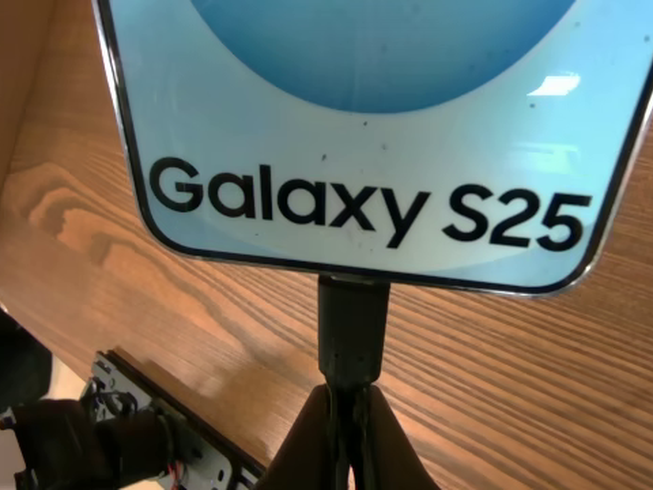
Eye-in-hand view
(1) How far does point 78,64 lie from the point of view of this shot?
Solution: 26.7 inches.
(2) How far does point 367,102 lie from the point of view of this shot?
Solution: 2.3 inches.
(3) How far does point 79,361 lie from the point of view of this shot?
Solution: 22.7 inches.
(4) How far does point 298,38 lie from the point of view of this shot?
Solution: 2.2 inches.
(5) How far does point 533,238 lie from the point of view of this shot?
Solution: 2.4 inches.
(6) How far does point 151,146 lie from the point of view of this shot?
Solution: 2.6 inches.
